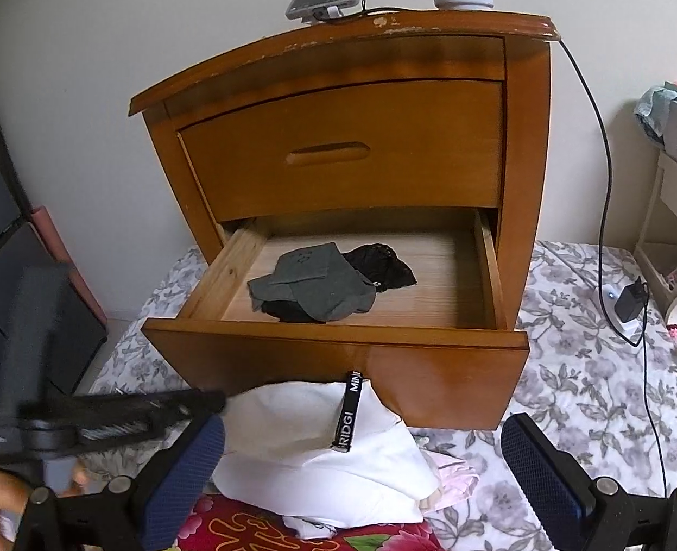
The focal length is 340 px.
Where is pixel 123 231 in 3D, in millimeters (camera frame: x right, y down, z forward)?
(-830, -194, 1089)

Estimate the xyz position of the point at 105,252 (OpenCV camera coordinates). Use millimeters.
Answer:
(-1021, -130, 1203)

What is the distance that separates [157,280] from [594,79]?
5.072ft

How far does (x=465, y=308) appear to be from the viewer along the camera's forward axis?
375 mm

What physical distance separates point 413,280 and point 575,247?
0.528 meters

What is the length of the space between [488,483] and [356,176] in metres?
0.425

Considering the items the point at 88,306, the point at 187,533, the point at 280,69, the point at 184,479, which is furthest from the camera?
the point at 88,306

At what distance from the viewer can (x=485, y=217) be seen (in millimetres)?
401

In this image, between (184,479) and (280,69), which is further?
(280,69)

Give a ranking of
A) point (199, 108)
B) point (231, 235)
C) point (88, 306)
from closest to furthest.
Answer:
point (199, 108), point (231, 235), point (88, 306)

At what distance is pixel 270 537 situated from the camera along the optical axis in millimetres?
222

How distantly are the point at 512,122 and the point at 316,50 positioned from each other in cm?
20.4

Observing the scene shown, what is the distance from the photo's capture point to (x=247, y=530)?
226 millimetres

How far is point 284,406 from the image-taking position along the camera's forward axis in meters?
0.271

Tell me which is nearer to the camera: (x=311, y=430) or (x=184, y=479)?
(x=184, y=479)

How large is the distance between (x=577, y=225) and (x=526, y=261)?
0.458 meters

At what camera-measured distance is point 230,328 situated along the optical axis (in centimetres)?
28.6

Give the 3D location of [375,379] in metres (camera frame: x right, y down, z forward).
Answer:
(0.031, 0.088, 0.274)

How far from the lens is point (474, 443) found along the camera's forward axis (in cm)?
39.5

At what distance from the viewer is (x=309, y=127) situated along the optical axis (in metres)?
0.341

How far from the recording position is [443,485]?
12.91 inches

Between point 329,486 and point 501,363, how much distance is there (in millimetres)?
192

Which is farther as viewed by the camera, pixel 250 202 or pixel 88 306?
pixel 88 306
